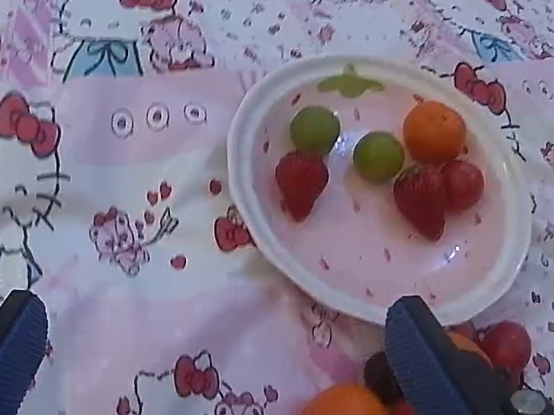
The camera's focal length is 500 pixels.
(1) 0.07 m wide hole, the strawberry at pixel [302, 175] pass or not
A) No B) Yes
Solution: B
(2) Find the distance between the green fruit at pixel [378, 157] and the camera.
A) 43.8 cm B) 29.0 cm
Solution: B
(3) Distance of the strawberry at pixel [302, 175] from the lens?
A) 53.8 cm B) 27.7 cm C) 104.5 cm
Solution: B
